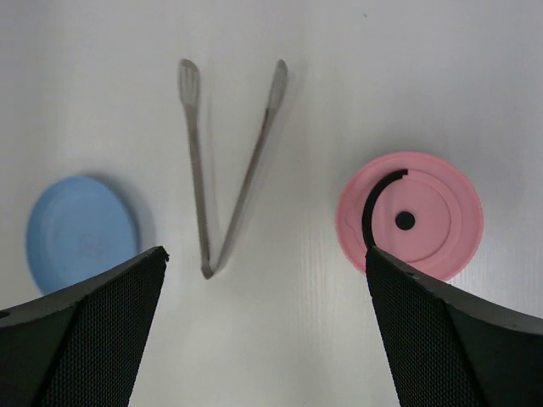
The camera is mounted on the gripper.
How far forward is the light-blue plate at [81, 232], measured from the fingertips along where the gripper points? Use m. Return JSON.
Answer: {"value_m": 0.204}
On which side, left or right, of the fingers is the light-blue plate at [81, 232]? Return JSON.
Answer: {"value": "left"}
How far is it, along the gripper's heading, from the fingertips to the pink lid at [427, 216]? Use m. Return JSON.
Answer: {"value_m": 0.099}
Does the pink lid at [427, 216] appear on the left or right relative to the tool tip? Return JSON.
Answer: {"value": "right"}
